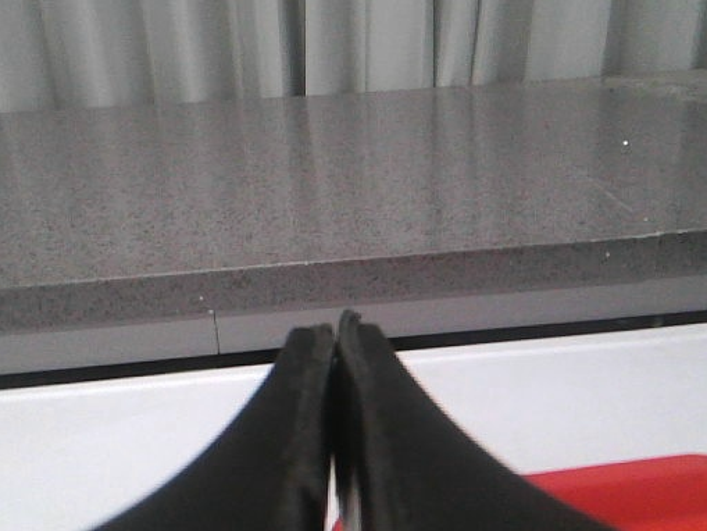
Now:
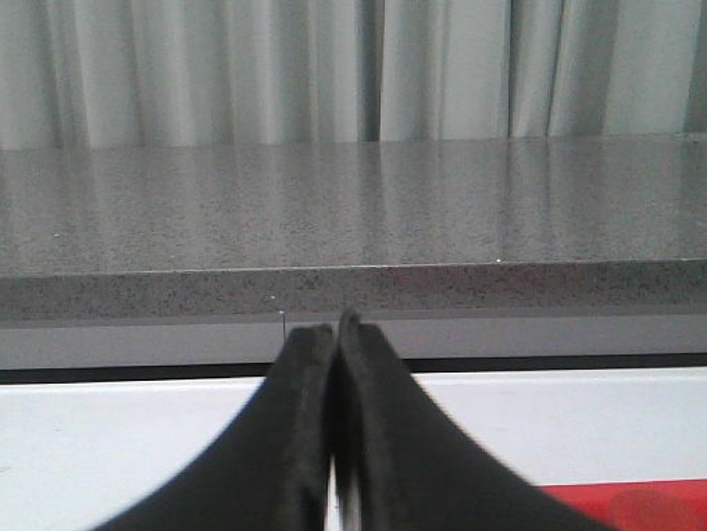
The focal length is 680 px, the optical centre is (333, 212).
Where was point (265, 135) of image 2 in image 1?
[188, 91]
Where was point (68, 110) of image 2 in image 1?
out of view
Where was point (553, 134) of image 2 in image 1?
[477, 82]
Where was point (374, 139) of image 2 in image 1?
[300, 93]
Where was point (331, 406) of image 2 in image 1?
on the gripper
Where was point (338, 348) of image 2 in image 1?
on the gripper
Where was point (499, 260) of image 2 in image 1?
[421, 249]
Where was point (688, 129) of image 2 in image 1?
[605, 72]
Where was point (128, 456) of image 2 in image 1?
[64, 474]
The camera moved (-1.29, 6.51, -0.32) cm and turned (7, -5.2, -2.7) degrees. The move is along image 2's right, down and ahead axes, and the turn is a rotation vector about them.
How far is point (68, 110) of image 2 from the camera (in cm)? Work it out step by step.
Same point in image 1: out of view, so can't triangulate
Depth by eye ~ 113.0 cm
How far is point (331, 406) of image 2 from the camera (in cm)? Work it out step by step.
Same point in image 1: it moves with the camera, so can't triangulate
Depth by eye ~ 10.3 cm
